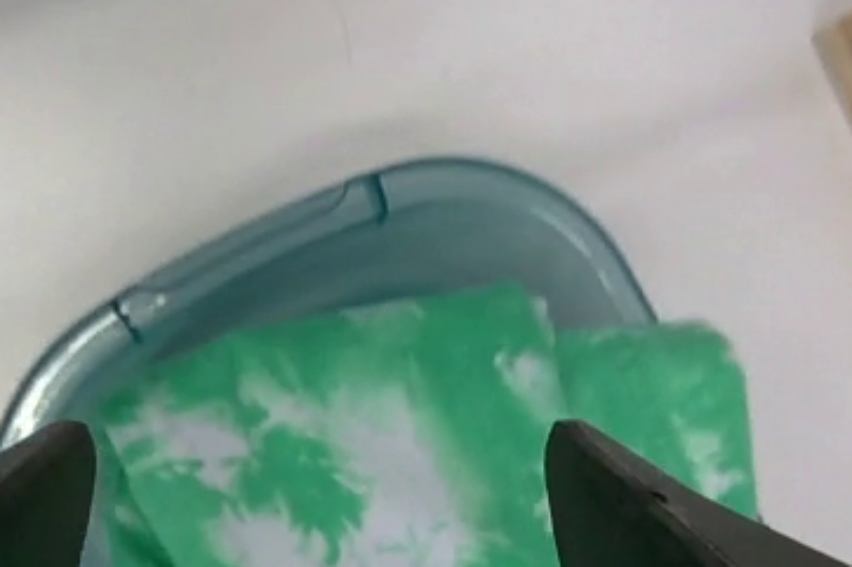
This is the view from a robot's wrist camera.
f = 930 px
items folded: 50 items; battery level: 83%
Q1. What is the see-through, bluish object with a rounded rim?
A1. It is a translucent plastic container, like a bin or basket.

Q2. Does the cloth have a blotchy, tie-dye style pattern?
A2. Yes, the cloth has a blotchy, tie-dye style pattern.

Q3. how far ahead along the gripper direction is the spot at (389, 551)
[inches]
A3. 2.8 inches

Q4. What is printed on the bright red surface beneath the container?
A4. The surface beneath the container is not red; it is a plain whitish colour.

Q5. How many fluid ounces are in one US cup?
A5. 8 fluid ounces

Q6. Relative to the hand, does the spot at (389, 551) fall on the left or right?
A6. right

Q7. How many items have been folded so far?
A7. 50 items have been folded so far.

